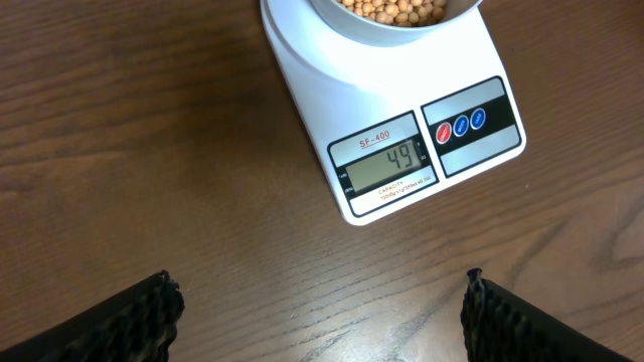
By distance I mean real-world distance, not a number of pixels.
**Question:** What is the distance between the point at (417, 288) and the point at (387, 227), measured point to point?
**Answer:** About 50 mm.

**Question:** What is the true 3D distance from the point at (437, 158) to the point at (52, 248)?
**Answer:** It comes to 271 mm.

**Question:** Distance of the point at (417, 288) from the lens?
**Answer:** 244 mm or so.

